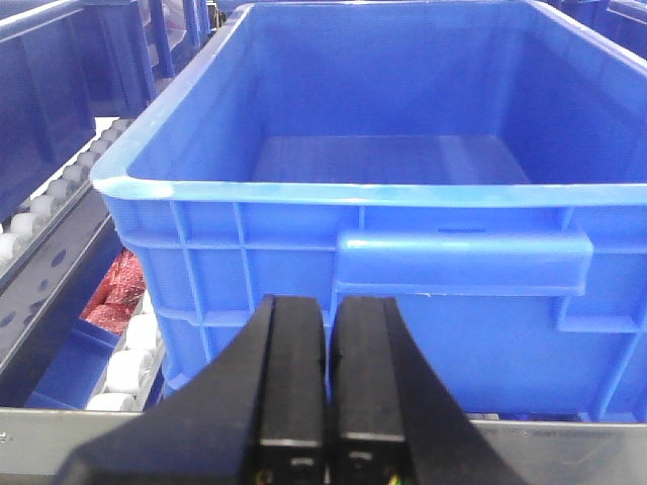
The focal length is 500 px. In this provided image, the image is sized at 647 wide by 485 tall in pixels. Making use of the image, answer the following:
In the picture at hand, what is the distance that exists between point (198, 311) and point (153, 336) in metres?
0.21

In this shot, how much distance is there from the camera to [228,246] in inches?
8.97

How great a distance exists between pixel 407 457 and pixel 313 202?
14.0 cm

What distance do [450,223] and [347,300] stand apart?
0.354 feet

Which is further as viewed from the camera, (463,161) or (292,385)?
(463,161)

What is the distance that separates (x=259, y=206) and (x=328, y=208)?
30 mm

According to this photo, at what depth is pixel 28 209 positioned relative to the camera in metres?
0.55

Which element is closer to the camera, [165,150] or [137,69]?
[165,150]

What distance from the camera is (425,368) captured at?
9.3 cm

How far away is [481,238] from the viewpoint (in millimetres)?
210

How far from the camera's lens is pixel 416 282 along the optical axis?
0.21m

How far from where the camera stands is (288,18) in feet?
1.85

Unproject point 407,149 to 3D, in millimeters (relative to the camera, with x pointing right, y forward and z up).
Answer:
(115, 603, 86)

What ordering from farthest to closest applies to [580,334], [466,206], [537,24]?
[537,24] > [580,334] > [466,206]

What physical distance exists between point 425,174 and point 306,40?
0.674ft

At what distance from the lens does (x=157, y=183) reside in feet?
0.72

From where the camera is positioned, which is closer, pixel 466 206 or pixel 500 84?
pixel 466 206

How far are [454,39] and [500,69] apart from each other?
6.2 centimetres

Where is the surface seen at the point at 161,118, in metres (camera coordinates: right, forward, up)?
(-0.085, 0.282, 0.057)

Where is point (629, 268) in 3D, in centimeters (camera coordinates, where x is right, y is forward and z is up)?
(14.5, 23.1, -2.2)

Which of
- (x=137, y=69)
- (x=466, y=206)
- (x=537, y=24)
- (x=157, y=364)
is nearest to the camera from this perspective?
(x=466, y=206)

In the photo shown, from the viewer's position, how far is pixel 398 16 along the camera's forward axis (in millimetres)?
559

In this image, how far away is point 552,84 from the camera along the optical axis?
1.504 feet
